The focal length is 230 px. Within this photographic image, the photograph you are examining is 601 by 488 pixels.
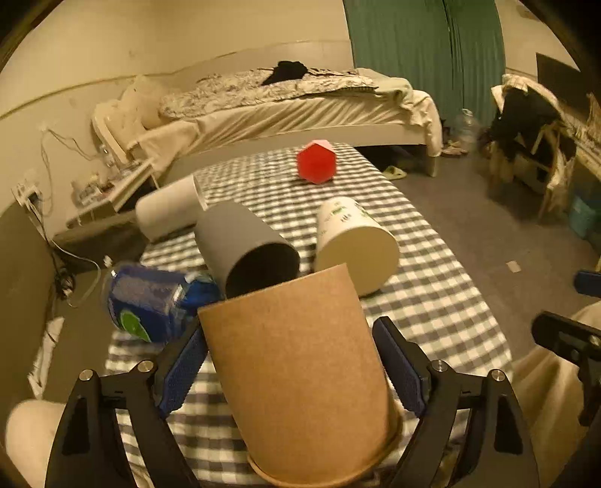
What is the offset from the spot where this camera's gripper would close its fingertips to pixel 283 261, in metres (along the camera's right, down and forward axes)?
(-0.007, -0.031, 0.071)

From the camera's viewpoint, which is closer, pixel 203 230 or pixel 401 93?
pixel 203 230

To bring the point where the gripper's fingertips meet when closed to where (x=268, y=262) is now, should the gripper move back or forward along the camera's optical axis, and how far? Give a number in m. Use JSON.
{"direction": "forward", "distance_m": 0.077}

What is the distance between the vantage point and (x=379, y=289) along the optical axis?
19.8 centimetres

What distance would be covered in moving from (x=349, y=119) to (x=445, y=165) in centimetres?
102.6

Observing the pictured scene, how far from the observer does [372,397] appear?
0.079 m

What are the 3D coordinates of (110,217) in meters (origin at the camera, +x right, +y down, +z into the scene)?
(-0.625, -0.136, 0.611)

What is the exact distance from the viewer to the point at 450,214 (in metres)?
1.049

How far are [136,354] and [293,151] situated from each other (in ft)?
1.560

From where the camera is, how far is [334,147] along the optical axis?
18.76 inches

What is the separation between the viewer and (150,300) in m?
0.144

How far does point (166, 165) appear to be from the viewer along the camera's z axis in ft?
3.686

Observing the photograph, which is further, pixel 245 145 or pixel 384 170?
pixel 384 170

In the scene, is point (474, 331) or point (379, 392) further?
point (474, 331)

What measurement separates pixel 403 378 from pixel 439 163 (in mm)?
2027

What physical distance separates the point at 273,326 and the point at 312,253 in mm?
164

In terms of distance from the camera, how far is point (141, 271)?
0.165m

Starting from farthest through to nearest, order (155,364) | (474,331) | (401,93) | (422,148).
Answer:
(422,148), (401,93), (474,331), (155,364)

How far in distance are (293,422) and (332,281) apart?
0.198 ft

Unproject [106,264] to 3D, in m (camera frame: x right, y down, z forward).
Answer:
(-0.659, 0.024, 0.626)

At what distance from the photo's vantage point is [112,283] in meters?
0.158

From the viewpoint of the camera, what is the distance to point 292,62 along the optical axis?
1.379m

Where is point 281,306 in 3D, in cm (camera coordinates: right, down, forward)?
(-0.4, 1.9, 8.8)

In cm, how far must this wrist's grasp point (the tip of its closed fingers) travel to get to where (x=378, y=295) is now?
10.0

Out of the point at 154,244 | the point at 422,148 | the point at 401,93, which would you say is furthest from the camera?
the point at 422,148

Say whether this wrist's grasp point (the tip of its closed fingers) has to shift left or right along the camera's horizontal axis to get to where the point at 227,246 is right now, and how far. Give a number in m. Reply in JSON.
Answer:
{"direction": "left", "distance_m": 0.049}

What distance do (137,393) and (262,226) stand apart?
0.504 ft
